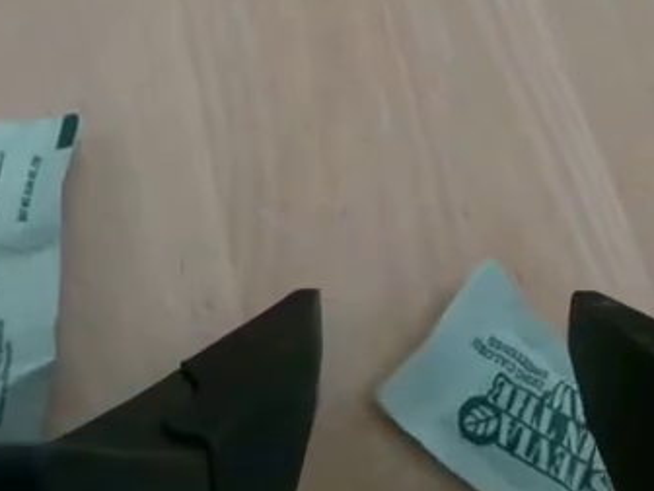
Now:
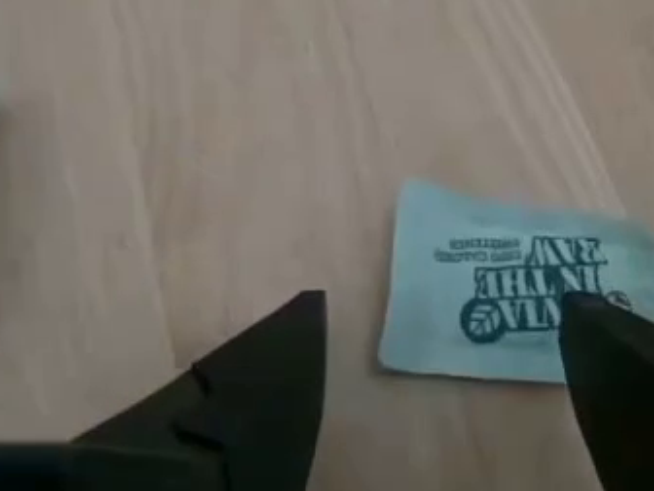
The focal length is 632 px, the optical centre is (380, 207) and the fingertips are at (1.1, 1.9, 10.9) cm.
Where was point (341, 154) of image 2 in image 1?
[415, 223]
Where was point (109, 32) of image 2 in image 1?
[189, 68]
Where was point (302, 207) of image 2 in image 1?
[382, 276]
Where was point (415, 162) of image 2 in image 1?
[483, 237]
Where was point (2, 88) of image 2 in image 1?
[83, 125]
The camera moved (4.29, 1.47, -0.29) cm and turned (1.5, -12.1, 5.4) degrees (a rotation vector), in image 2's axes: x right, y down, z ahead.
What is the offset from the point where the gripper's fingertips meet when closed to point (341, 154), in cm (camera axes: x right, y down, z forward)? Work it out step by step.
In image 1: (415, 223)
Lens distortion: small
Without the rotation = (415, 223) rotated by (-1.5, 12.1, -5.4) degrees = (555, 231)
Shift in x = 555 - 341 = 214 px
Pixels from centre = 555 - 380 = 175 px
Depth = (focal length * move right - pixels from centre * move ahead) / shift = (632 * 4.29 - 175 * (-0.29)) / 214 = (2711.28 - (-50.75)) / 214 = 2762.03 / 214 = 12.9 cm
Right of the camera = (x - centre x) * depth / focal length = (341 - 380) * 12.9 / 632 = -0.8 cm
Down from the camera = (y - centre y) * depth / focal length = (154 - 207) * 12.9 / 632 = -1.1 cm
From the fingertips = (right, down, depth) - fingertips = (-0.8, -1.1, 12.9) - (1.1, 1.9, 10.9) = (-1.9, -3.0, 2.0) cm
Between the fingers? no
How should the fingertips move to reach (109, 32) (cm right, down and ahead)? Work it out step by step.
In image 1: (189, 68)
Lens distortion: small
Without the rotation = (189, 68) rotated by (-1.5, 12.1, -5.4) degrees = (318, 102)
Shift in x = 318 - 109 = 209 px
Pixels from centre = 318 - 380 = -62 px
Depth = (focal length * move right - pixels from centre * move ahead) / shift = (632 * 4.29 - (-62) * (-0.29)) / 209 = (2711.28 - 17.98) / 209 = 2693.3 / 209 = 12.9 cm
Right of the camera = (x - centre x) * depth / focal length = (109 - 380) * 12.9 / 632 = -5.5 cm
Down from the camera = (y - centre y) * depth / focal length = (32 - 207) * 12.9 / 632 = -3.6 cm
From the fingertips = (right, down, depth) - fingertips = (-5.5, -3.6, 12.9) - (1.1, 1.9, 10.9) = (-6.6, -5.5, 2.0) cm
Between the fingers? no
